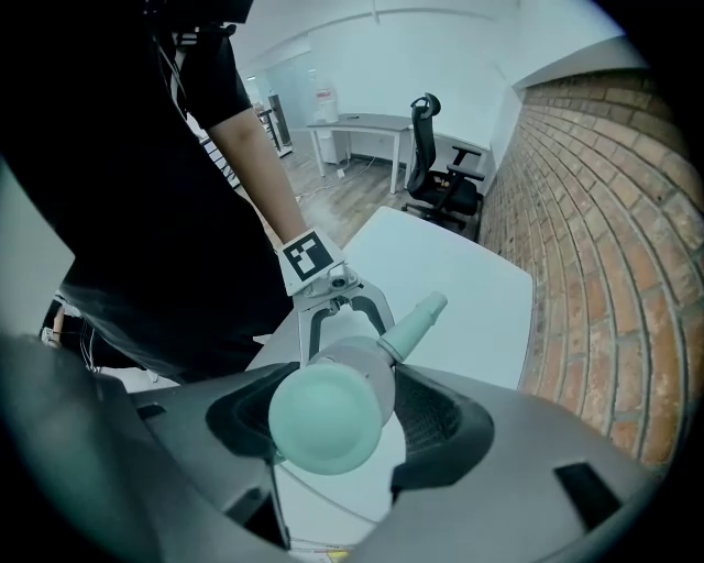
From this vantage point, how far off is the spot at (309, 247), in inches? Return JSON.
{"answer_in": 8}
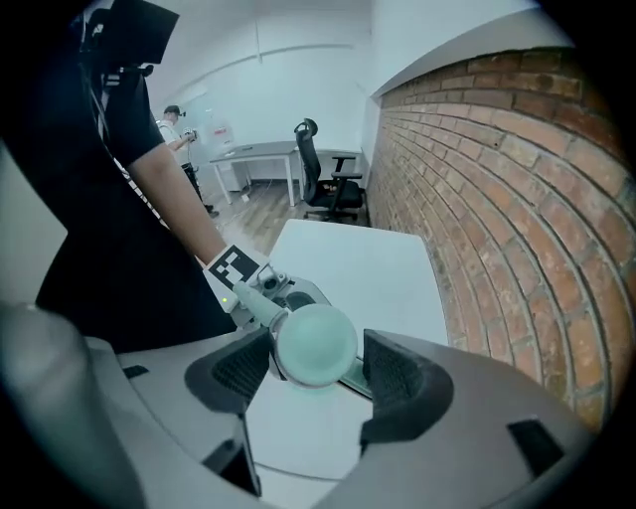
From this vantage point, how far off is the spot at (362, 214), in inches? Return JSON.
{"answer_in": 73}
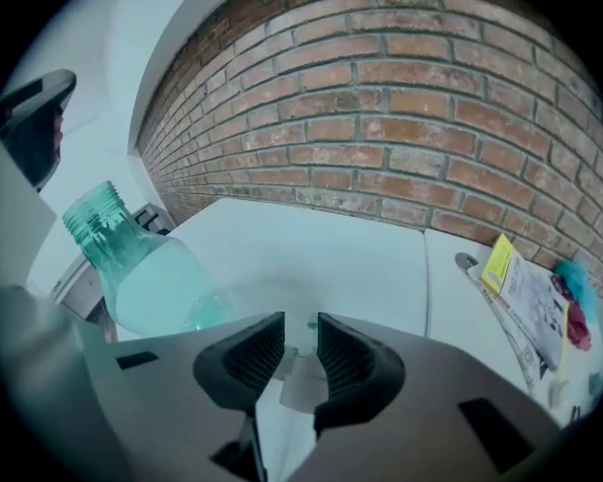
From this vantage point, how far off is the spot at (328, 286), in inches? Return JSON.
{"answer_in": 10}
